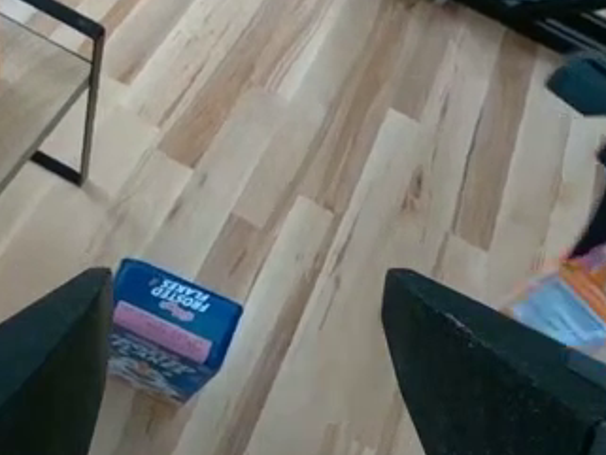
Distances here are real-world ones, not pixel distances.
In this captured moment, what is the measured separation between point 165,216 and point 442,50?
0.379 meters

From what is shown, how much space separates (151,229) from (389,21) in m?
0.373

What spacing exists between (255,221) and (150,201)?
90 millimetres

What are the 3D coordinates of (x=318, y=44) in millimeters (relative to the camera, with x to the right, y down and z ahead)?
(14, -188, 630)

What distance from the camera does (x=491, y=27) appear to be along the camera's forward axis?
0.736 meters

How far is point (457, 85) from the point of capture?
26.46 inches

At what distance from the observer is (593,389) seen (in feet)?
0.232

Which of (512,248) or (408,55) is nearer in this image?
(512,248)

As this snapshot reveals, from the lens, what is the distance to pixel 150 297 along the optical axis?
32.5 cm

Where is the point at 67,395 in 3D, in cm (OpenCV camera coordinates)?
(-3.1, 2.2, 7.8)

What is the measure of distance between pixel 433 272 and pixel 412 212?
58 millimetres

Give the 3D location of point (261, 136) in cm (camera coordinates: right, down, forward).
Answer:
(-3.9, -8.2, 55.5)

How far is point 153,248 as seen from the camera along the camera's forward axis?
1.548 ft

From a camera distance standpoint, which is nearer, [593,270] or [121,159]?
[593,270]

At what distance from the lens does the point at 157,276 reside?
332 mm

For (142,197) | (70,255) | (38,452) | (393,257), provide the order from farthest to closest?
1. (393,257)
2. (142,197)
3. (70,255)
4. (38,452)

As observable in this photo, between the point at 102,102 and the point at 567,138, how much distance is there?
0.484 m

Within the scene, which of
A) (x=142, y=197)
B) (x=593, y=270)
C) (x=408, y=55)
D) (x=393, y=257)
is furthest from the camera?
(x=408, y=55)

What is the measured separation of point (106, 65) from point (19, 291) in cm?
22.5

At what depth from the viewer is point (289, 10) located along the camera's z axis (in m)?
0.638

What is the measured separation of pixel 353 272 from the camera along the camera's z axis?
52.8 centimetres

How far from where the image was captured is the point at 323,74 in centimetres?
61.5
